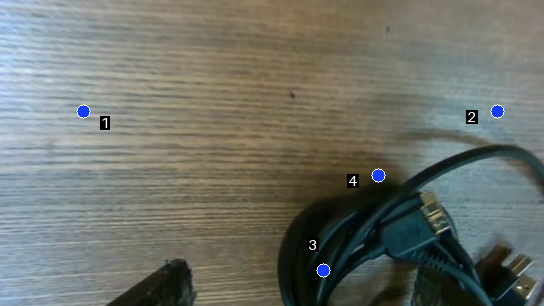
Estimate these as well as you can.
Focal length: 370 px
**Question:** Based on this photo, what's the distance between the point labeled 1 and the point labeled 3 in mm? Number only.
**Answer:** 115

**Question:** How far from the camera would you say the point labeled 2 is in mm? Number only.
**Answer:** 179

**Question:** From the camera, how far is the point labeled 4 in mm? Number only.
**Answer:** 177

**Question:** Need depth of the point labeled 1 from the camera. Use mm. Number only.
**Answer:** 152

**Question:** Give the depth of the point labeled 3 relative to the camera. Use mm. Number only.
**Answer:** 149

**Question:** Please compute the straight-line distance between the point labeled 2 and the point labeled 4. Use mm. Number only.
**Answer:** 73

